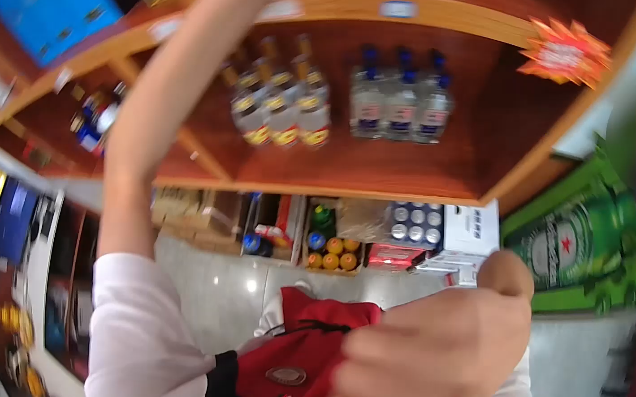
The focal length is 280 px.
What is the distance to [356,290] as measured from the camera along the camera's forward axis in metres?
1.615

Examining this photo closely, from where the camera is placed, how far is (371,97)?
1.839ft

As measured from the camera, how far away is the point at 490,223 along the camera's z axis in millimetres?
909

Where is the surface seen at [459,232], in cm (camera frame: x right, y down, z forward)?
(52.6, 12.6, 92.6)

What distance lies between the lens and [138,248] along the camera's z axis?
0.679 ft

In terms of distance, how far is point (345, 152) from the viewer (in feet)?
2.328

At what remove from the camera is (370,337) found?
11.7cm

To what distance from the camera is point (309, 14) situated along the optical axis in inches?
8.95

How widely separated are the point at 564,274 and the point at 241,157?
125.4 cm

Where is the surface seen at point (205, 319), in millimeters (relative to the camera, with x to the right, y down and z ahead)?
(-712, 763, 1515)

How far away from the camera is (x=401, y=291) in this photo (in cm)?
157.7

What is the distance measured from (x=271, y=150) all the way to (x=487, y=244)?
856 millimetres

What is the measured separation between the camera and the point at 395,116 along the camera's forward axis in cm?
58.7

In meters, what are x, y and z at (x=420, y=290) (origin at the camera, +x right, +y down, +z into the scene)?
(0.613, 0.555, 1.509)
